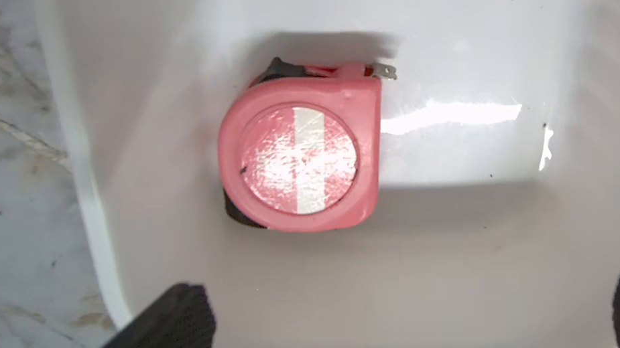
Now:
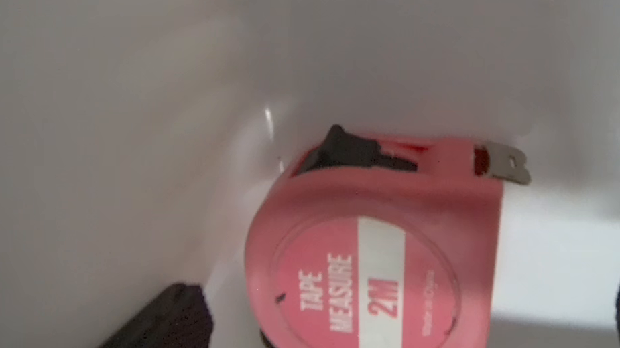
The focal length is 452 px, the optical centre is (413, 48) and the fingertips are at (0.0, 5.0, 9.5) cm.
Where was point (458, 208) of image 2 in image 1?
[354, 94]
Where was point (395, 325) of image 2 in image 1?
[320, 180]
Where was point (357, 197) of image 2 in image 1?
[291, 96]
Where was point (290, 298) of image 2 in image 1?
[250, 169]
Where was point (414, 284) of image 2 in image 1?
[330, 149]
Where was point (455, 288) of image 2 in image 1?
[355, 148]
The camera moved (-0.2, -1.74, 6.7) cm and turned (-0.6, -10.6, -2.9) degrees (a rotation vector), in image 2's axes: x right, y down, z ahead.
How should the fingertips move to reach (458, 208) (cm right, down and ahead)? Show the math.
In image 1: (354, 94)
Lens distortion: small
Corrected for the turn = (354, 94) rotated by (0.6, 10.6, 2.9) degrees = (436, 88)
Parallax in y = 88 − 208 = -120 px
Pixels from centre = 88 − 48 = 40 px
Depth = (focal length × move down − pixels from centre × move ahead) / parallax = (452 × (-1.74) − 40 × 6.7) / (-120) = (-786.48 − 268) / (-120) = -1054.48 / (-120) = 8.8 cm
Right of the camera ≈ 0.9 cm
Down from the camera ≈ 2.9 cm
Offset = (right, down, depth) − fingertips = (0.9, 2.9, 8.8) − (0.0, 5.0, 9.5) = (0.9, -2.1, -0.7) cm
Is that point where the fingertips would close? no
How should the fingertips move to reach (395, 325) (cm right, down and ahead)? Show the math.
In image 1: (320, 180)
Lens distortion: small
Corrected for the turn = (320, 180) rotated by (0.6, 10.6, 2.9) degrees = (399, 169)
Parallax in y = 169 − 325 = -156 px
Pixels from centre = 169 − 48 = 121 px
Depth = (focal length × move down − pixels from centre × move ahead) / parallax = (452 × (-1.74) − 121 × 6.7) / (-156) = (-786.48 − 810.7) / (-156) = -1597.18 / (-156) = 10.2 cm
Right of the camera ≈ -0.4 cm
Down from the camera ≈ 5.8 cm
Offset = (right, down, depth) − fingertips = (-0.4, 5.8, 10.2) − (0.0, 5.0, 9.5) = (-0.4, 0.8, 0.7) cm
Is that point where the fingertips would close? maybe
